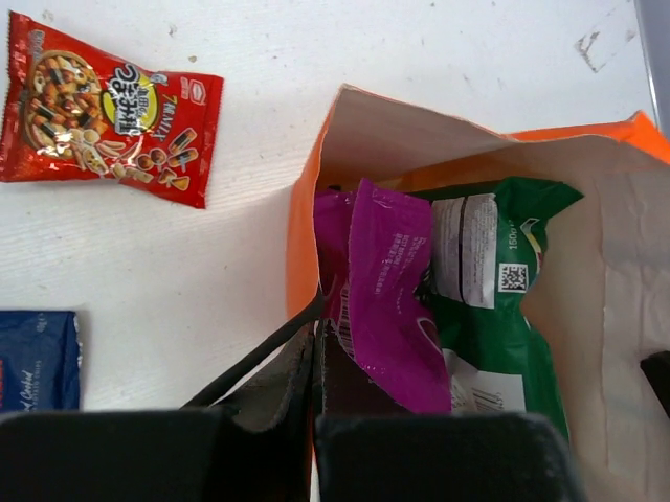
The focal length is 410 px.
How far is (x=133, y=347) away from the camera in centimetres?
33.9

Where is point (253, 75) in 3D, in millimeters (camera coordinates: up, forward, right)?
(160, 365, -79)

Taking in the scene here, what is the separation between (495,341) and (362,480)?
0.669ft

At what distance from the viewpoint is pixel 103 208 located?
33.0cm

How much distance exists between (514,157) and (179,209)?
10.67 inches

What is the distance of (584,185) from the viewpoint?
18.5 centimetres

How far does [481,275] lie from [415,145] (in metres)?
0.078

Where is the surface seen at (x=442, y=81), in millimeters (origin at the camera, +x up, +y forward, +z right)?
(180, 422, 104)

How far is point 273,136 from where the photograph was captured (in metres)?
0.371

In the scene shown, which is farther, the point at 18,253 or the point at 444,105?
the point at 444,105

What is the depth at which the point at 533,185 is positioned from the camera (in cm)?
20.1

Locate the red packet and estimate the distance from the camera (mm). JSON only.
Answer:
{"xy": [105, 110], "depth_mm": 297}

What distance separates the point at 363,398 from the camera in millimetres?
77

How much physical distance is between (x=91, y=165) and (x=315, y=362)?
0.910 ft

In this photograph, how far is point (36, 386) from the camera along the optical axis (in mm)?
308

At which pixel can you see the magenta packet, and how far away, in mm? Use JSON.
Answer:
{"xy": [393, 293], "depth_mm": 197}

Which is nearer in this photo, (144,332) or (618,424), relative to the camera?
(618,424)

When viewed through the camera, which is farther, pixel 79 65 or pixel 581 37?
pixel 581 37

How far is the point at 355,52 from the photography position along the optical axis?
393 mm
